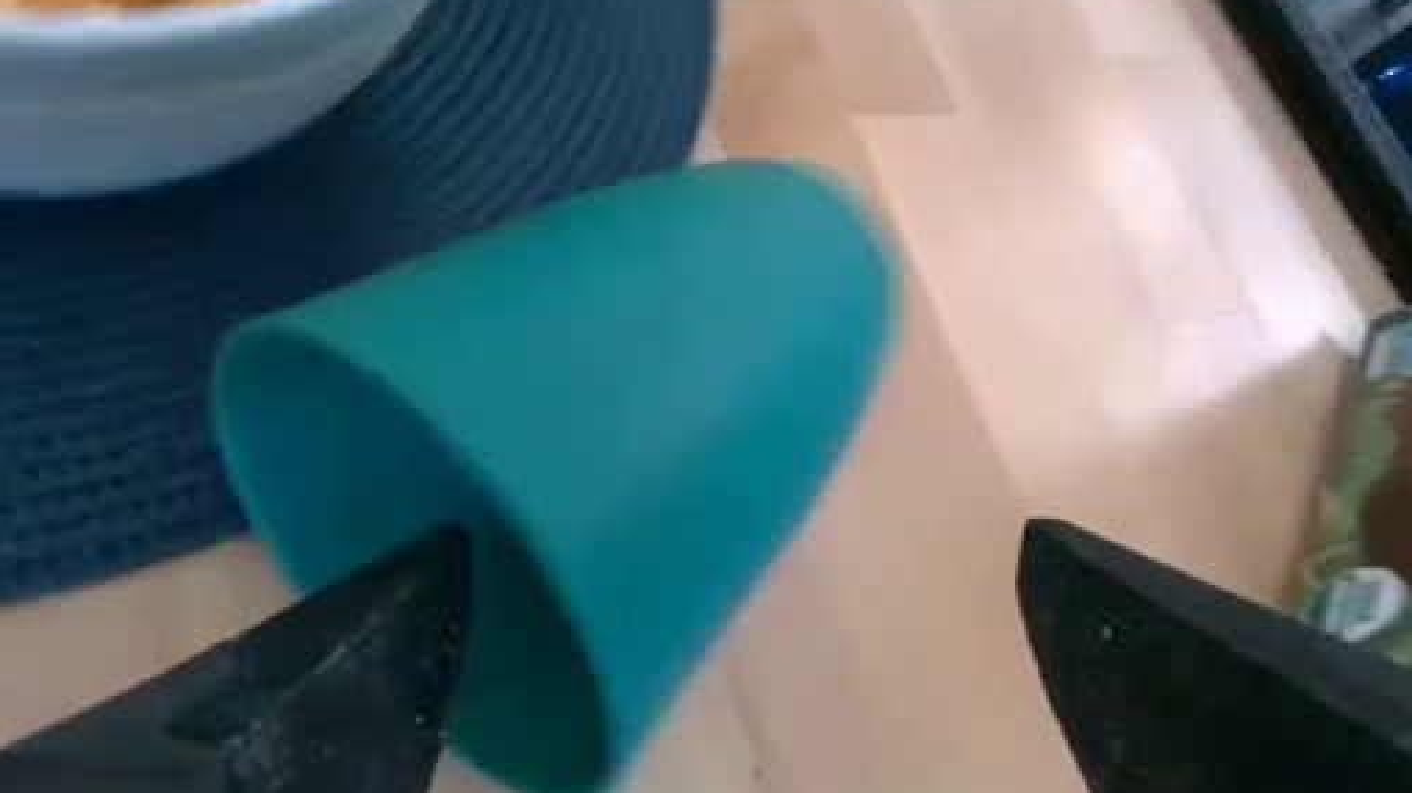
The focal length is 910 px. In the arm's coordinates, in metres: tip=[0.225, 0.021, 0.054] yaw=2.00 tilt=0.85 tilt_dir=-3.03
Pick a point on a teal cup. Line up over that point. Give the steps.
Teal cup: pixel (578, 447)
Going straight down, the gripper lands at: (705, 589)
Gap right in the image ≈ -0.022 m
Gap up in the image ≈ 0.012 m
Image right, in the arm's axes = (cos(yaw), sin(yaw)) = (cos(2.00), sin(2.00)) = (-0.416, 0.909)
Image up, in the arm's axes = (-sin(yaw), cos(yaw)) = (-0.909, -0.416)
Move = gap right × image right + gap up × image up = -0.022 × (-0.416, 0.909) + 0.012 × (-0.909, -0.416) = (-0.002, -0.025) m
Target = tip + move = (0.225, 0.021) + (-0.002, -0.025) = (0.223, -0.004) m
Distance to move = √((-0.002)² + (-0.025)²) = 0.025 m
Lined up before moving (within 0.02 m)? 0.025 ≥ 0.02, so no
